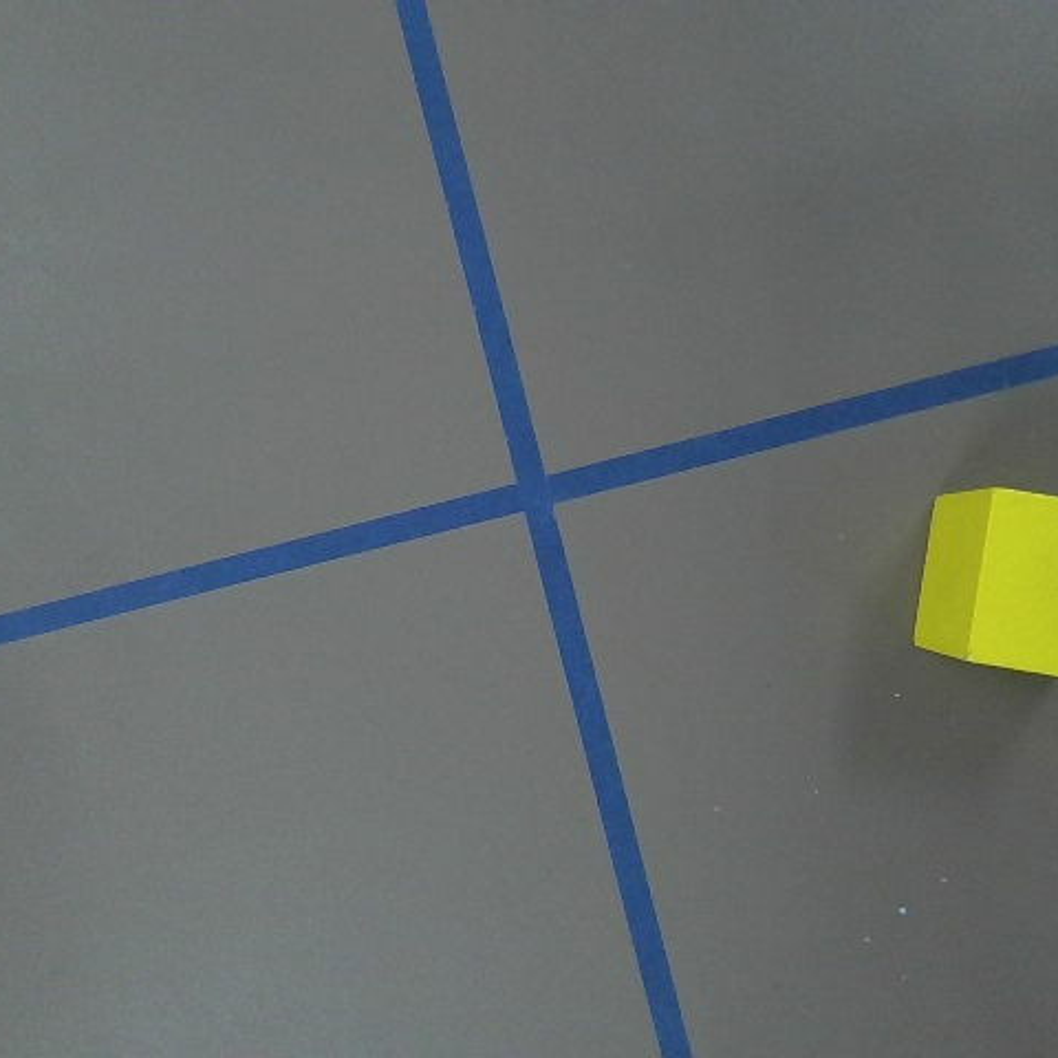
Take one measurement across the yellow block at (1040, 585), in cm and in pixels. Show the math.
Physical size ≈ 4.9 cm
Opposite edges: (1026, 669), (1055, 497)
Apparent size = sqrt((1055 - 1026)^2 + (669 - 497)^2) = 174 px
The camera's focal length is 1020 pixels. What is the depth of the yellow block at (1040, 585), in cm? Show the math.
Distance = focal length * physical size / apparent size = 1020 * 4.9 / 174 = 28.7 cm
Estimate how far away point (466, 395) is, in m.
0.350
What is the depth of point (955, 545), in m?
0.315
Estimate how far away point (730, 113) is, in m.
0.344
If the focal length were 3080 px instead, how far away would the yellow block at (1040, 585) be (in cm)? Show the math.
Distance = focal length * physical size / apparent size = 3080 * 4.9 / 174 = 86.7 cm
